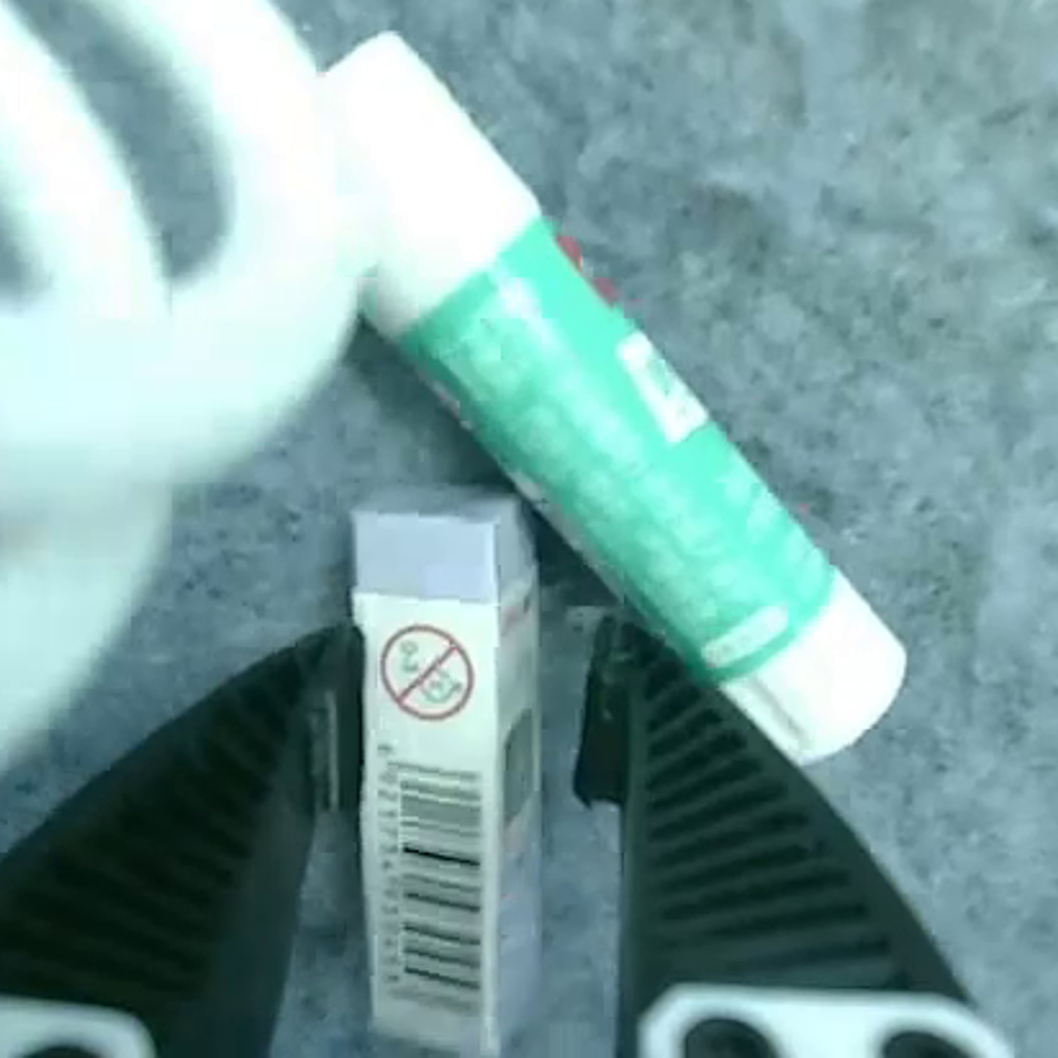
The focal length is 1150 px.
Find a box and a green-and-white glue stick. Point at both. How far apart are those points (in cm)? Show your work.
Box: at (445, 602), depth ≈ 11.6 cm
Green-and-white glue stick: at (540, 365), depth ≈ 10.7 cm
Offset across the image ≈ 2.5 cm
Depth offset = 11.6 − 10.7 = 0.9 cm
Distance = √(offset across the image² + depth offset²) = √(2.5² + 0.9²) = 2.7 cm
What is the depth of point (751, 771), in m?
0.100
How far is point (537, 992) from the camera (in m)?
0.140
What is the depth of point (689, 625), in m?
0.116
